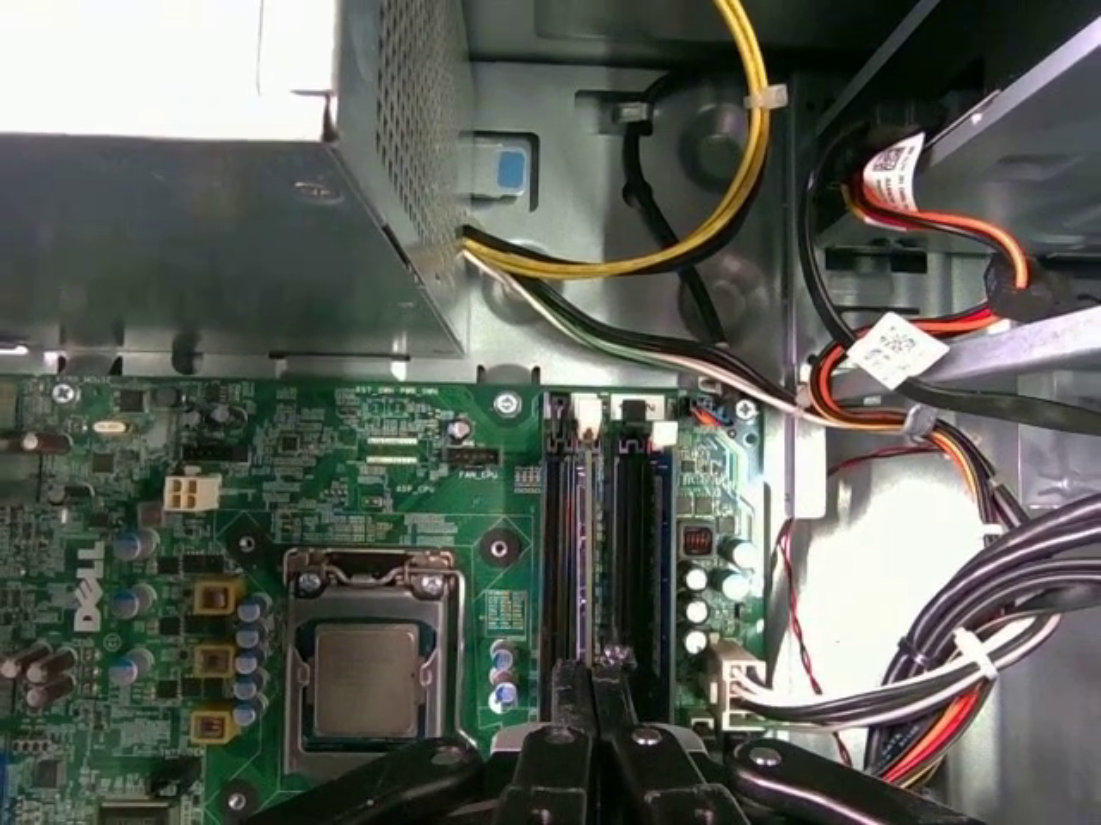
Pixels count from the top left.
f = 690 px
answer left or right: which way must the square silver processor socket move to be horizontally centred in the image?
Right.
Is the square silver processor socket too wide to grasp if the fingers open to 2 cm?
Yes.
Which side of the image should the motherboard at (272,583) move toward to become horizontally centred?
Right.
